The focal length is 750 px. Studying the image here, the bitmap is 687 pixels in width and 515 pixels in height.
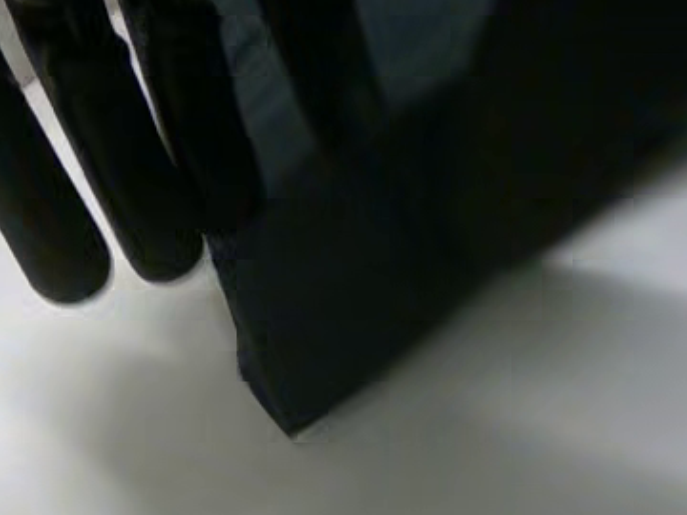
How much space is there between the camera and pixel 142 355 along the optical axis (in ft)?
0.555

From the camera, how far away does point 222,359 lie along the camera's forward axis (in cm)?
15.5

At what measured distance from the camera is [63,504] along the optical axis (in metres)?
0.141

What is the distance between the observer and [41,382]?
180 mm

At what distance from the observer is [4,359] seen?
0.658 feet

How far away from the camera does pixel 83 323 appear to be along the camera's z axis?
19.4cm

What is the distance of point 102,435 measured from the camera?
0.499 feet
